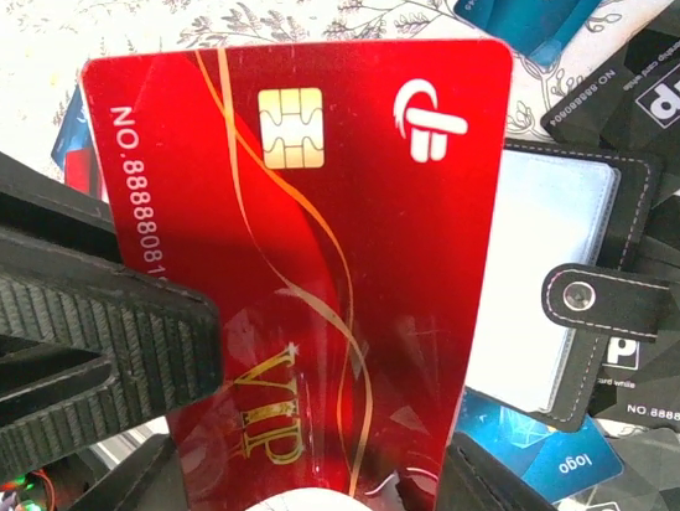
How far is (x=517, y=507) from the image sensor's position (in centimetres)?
6.4

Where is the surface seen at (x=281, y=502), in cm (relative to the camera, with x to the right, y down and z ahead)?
(-3.2, 13.3, 28.0)

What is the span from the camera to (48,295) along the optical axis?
0.208 feet

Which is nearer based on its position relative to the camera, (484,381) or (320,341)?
(320,341)

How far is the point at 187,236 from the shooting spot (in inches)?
2.98

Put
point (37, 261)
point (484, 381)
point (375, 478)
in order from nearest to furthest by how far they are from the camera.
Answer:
point (37, 261)
point (375, 478)
point (484, 381)

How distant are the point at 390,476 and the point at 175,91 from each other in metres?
0.07

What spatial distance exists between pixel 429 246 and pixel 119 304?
4.3cm

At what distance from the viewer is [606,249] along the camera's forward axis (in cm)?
19.7

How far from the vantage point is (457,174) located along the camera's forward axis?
7.1cm

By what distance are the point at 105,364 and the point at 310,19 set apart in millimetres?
255

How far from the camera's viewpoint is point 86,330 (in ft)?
0.22

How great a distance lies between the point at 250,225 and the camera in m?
0.07

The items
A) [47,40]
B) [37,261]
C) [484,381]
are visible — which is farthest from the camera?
[47,40]

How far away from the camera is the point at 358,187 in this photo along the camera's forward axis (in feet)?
0.24

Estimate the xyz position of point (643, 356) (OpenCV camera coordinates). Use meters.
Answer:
(0.108, 0.036, 0.195)

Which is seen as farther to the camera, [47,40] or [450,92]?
[47,40]

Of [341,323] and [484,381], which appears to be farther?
[484,381]

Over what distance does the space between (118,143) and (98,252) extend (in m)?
0.02

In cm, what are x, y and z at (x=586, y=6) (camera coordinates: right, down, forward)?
(9.5, -9.6, 21.3)

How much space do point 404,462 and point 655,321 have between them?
0.13 metres

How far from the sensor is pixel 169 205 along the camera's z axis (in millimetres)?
73

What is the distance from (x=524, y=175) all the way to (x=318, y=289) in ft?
0.51
